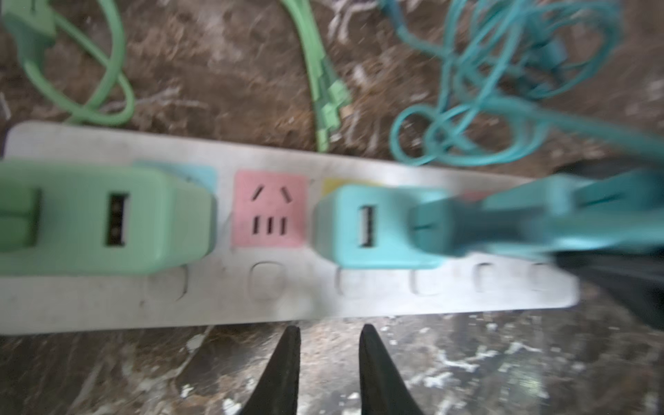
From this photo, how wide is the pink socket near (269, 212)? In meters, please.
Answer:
0.034 meters
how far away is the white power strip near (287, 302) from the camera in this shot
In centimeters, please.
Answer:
10.9 centimeters
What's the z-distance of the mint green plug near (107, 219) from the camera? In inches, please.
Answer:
2.3 inches
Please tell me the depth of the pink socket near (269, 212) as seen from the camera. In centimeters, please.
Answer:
11.1 centimeters
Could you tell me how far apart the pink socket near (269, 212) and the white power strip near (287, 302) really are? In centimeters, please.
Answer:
4.1 centimeters
